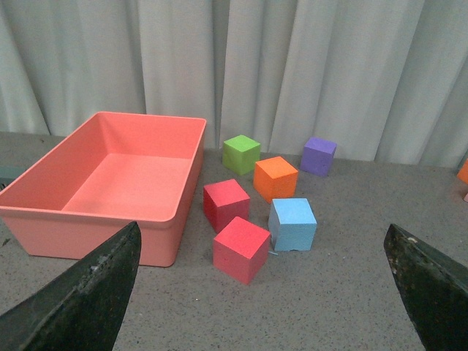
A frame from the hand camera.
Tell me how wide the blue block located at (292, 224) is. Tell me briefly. About 0.079 m.
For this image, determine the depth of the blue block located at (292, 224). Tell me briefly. 0.432 m from the camera.
